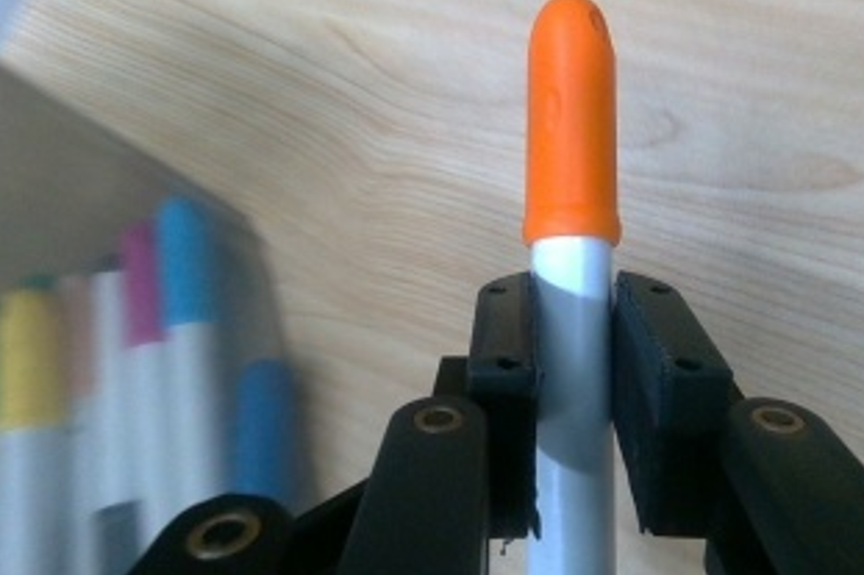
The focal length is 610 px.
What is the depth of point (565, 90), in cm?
10.9
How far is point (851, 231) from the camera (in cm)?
15.9
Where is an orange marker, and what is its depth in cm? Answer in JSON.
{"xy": [573, 223], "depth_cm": 10.3}
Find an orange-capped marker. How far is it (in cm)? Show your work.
Position in the image: (573, 59)
Edges: (529, 119), (615, 119)
Size in pixels = 615 − 529 = 86 px
True size ≈ 1.6 cm
Depth = focal length × true size / size in pixels = 610 × 1.6 / 86 = 11.3 cm
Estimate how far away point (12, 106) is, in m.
0.138
